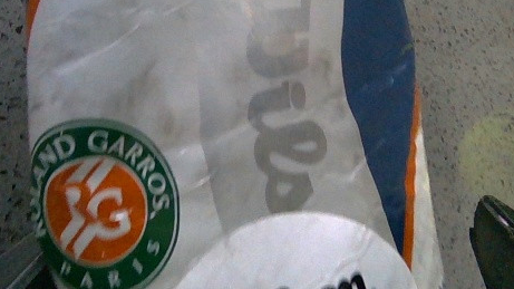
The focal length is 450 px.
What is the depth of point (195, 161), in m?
0.07
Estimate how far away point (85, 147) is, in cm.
6.7
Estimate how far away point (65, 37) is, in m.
0.07
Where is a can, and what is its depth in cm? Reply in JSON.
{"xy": [223, 90], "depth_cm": 7.3}
